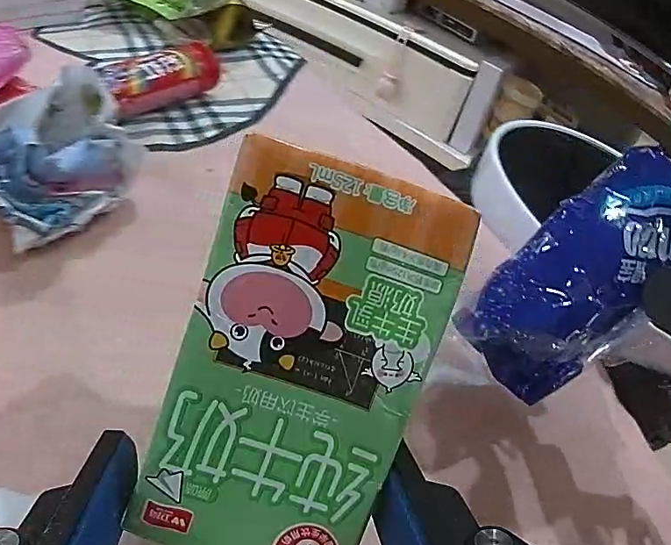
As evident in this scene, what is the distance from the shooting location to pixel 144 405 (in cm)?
15.3

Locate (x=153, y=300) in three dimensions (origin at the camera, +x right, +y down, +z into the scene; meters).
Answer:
(-0.063, 0.010, 0.181)

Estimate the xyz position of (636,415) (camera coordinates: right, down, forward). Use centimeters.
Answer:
(15.2, 6.7, 23.2)

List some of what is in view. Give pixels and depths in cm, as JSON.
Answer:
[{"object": "red tube", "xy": [166, 73], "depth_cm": 25.3}, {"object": "green milk carton", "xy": [316, 358], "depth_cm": 9.5}]

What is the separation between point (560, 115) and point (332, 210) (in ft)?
3.780

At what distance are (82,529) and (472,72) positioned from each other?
3.724 ft

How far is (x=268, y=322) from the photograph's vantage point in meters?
0.095

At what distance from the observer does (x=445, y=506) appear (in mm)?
86

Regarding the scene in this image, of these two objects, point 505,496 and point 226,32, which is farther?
point 226,32

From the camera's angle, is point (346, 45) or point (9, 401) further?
point (346, 45)

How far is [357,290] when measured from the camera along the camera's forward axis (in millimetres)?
96

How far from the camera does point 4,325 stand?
154 mm

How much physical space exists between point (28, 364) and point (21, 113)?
9.0 cm

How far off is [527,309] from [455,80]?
1.024m

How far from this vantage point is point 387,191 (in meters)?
0.097

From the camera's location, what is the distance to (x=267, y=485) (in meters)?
0.094

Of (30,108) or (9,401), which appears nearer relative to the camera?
(9,401)

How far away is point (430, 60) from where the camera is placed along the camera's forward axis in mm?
1076
